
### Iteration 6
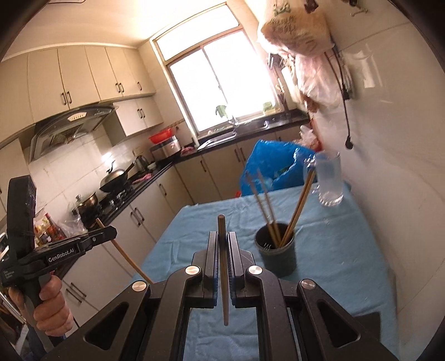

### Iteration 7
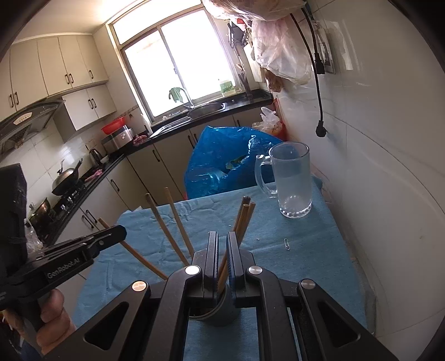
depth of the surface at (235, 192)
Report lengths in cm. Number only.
50.4
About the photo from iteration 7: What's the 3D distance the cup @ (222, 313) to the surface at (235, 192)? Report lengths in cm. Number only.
35.9
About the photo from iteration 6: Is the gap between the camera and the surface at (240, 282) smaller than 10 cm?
yep
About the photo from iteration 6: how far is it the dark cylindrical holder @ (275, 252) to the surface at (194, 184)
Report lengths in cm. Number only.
166.5
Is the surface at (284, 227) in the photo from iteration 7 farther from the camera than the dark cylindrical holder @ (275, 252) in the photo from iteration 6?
yep
